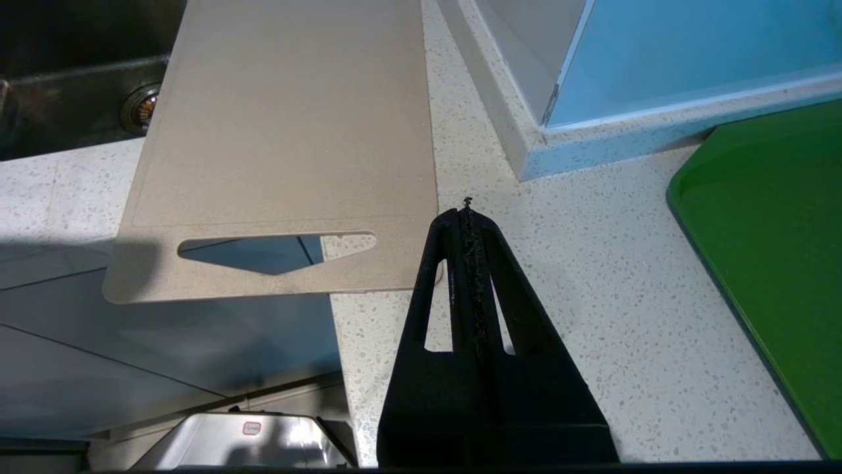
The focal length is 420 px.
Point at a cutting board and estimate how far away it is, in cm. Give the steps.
Location: (287, 152)
Edges: (141, 153), (431, 138)
Size in pixels = √((431 - 141)² + (153 - 138)²) = 290 px
Real size ≈ 25.0 cm
Distance from the camera = focal length × real size / size in pixels = 420 × 25.0 / 290 = 36.2 cm
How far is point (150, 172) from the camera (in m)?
0.351
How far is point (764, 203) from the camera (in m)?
0.359
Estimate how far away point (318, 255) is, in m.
0.341
